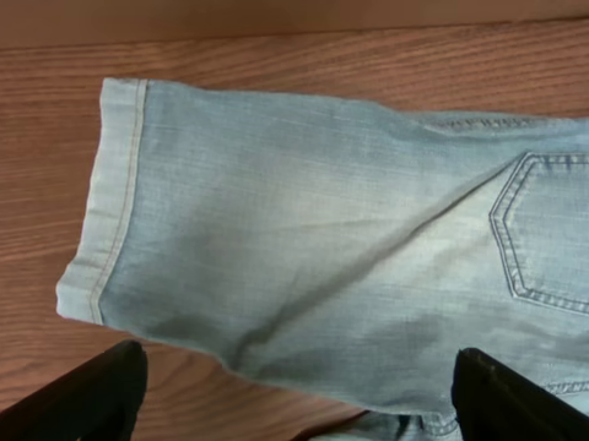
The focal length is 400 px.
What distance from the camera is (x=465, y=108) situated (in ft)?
1.065

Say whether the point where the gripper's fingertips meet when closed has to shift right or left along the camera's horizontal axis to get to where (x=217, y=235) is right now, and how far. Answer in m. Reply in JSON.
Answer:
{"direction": "left", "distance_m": 0.061}

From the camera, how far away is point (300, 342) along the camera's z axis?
0.309 meters

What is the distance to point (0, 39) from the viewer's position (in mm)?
316

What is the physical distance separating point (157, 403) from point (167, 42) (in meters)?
0.290

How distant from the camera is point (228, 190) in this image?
321 mm

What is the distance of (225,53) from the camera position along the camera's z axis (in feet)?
1.086

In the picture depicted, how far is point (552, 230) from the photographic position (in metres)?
0.314

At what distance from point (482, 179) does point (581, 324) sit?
0.137 m

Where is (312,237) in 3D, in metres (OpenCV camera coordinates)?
(0.014, 0.013, 0.316)

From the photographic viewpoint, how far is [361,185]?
1.049 ft

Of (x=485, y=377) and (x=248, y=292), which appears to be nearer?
(x=485, y=377)

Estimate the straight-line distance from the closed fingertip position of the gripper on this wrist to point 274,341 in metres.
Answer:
0.223

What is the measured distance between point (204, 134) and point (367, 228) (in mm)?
152

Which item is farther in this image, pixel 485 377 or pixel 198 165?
pixel 198 165

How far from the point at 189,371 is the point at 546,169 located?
12.90 inches

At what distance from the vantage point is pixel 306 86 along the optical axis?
32.8 cm

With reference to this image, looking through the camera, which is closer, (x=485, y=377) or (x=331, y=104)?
(x=485, y=377)

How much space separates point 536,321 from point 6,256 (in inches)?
16.65

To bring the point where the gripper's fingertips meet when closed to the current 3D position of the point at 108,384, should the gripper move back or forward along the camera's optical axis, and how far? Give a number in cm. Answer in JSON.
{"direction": "back", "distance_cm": 1.7}

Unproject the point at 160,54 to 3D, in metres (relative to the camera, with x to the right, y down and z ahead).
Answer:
(-0.111, -0.138, 0.332)

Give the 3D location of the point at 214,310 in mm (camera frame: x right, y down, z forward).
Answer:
(-63, 70, 312)

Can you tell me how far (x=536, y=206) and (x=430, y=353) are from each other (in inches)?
5.77

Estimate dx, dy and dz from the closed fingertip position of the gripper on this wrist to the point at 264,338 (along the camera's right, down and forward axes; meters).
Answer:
(-0.024, 0.058, 0.214)

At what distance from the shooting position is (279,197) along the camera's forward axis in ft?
1.049
